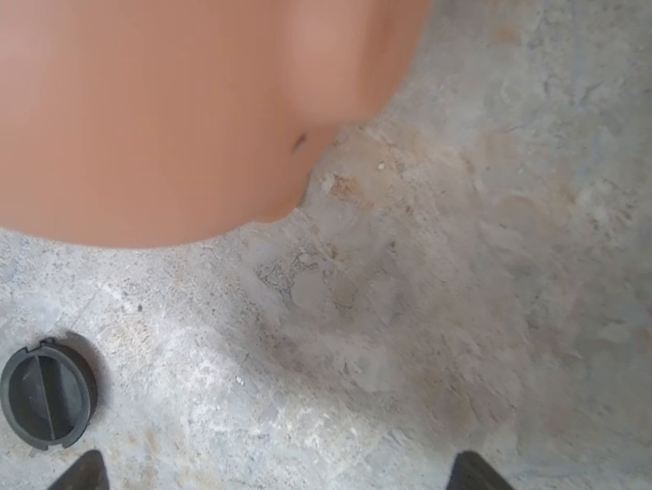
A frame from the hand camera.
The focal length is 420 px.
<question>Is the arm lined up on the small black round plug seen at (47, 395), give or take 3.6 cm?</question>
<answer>nope</answer>
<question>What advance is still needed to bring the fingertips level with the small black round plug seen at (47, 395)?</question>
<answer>~4.4 cm</answer>
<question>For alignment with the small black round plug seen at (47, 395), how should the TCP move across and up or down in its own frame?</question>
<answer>left 8.2 cm / down 2.6 cm</answer>
